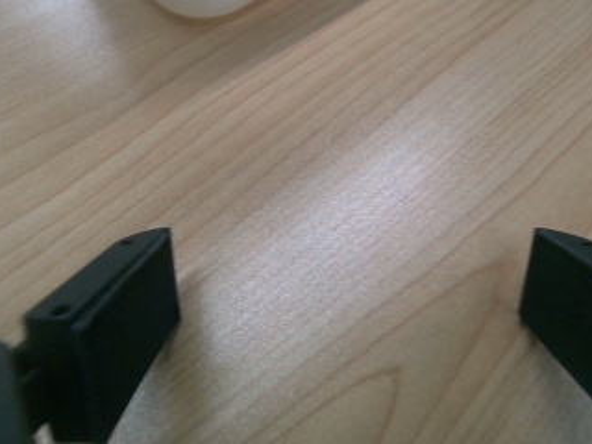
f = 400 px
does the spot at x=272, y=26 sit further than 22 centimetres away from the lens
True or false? False.
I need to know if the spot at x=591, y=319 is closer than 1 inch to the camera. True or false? False.
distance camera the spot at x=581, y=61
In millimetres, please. Roughly 140 millimetres.
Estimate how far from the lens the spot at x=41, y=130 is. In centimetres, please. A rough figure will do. Close to 14 centimetres.
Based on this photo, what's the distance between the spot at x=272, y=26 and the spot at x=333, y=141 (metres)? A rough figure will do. Around 0.06 metres, point to point.
